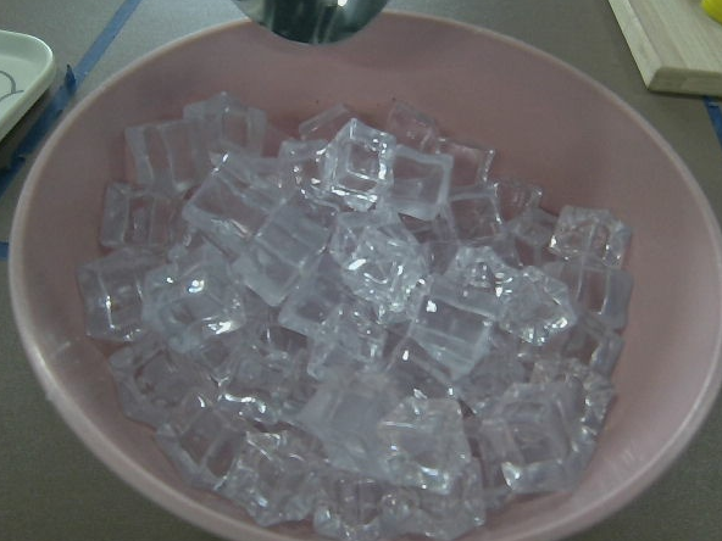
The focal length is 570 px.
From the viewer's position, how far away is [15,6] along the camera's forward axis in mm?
377

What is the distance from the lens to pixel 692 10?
417 millimetres

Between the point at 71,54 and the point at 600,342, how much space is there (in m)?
0.34

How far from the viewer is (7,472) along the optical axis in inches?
7.95

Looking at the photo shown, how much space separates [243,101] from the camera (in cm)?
22.6

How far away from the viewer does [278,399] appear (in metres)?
0.17

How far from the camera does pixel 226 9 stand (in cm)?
39.7

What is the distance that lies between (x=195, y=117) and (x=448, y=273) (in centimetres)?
10.8

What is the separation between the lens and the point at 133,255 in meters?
0.18

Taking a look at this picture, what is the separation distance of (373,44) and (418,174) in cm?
6.2

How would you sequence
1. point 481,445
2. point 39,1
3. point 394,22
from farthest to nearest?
1. point 39,1
2. point 394,22
3. point 481,445

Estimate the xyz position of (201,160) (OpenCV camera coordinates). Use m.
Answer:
(-0.058, -0.040, 0.206)

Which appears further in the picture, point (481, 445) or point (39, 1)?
point (39, 1)

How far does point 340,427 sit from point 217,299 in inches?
2.19

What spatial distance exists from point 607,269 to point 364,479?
0.358 ft

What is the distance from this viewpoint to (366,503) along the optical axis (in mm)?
151

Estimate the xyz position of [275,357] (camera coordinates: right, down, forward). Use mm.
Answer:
(-27, 27, 177)

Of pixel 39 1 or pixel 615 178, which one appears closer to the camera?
pixel 615 178

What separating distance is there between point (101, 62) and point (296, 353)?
10.56 inches

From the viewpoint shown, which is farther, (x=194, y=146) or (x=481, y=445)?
(x=194, y=146)

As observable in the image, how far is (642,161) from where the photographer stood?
0.20 meters

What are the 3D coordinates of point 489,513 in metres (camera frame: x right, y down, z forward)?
(0.034, 0.065, 0.151)

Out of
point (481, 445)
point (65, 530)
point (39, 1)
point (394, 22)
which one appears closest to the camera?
point (481, 445)
